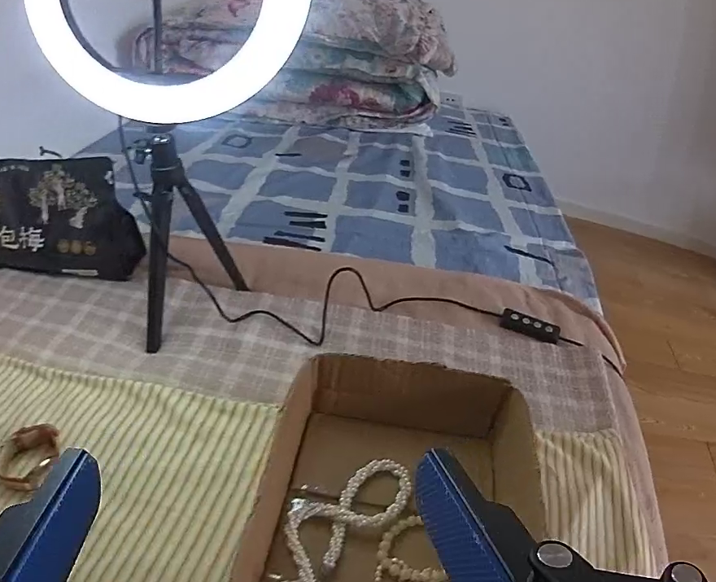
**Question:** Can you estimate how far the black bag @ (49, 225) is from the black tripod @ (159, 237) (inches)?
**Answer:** 7.4 inches.

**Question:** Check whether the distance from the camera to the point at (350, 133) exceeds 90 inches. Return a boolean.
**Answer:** False

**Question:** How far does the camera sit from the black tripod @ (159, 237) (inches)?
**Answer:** 17.1 inches.

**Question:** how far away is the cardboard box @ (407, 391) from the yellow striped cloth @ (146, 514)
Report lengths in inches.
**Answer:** 8.5 inches.

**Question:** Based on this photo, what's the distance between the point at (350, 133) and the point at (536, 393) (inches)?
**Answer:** 31.9 inches.

